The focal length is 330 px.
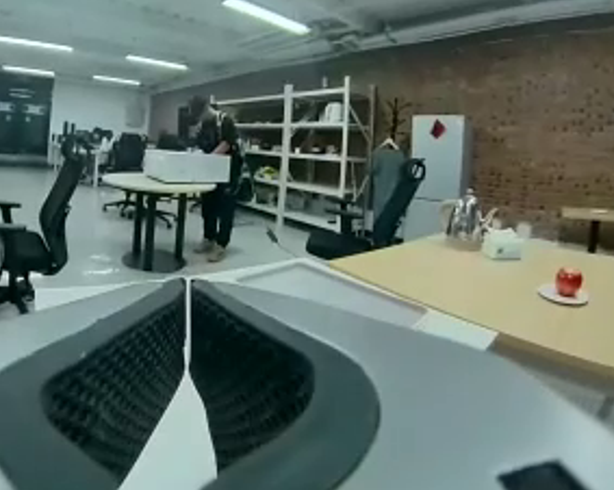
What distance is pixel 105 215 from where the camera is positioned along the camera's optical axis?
3648 millimetres

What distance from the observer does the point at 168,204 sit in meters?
4.555

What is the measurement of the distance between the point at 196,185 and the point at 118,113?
4.170m

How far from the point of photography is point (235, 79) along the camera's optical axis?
18.511ft

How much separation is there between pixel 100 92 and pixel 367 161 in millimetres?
4807

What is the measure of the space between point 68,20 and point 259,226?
413.3 cm

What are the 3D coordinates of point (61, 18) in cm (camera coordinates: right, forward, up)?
(-335.2, 296.4, 305.9)

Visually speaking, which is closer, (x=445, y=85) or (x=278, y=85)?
(x=445, y=85)

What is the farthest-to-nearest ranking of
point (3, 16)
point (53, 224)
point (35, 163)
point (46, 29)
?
point (35, 163), point (46, 29), point (3, 16), point (53, 224)

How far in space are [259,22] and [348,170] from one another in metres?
2.344

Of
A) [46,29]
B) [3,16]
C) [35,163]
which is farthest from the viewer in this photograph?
[35,163]

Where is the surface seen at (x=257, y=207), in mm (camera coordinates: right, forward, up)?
(-730, 4998, 550)

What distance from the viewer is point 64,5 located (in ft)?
7.627

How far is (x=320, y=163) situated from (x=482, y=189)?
2062 mm

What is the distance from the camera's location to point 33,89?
399.9 cm

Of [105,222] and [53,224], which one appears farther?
[105,222]

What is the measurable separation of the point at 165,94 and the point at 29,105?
266.8 centimetres

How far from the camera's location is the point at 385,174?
3.627 meters

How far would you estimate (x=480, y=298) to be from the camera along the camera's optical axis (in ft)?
3.125

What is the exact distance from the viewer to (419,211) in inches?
138.63

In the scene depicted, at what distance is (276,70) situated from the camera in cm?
499.8

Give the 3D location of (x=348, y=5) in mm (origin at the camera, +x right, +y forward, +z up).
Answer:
(662, 3251, 2656)

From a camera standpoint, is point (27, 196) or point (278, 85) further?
point (278, 85)
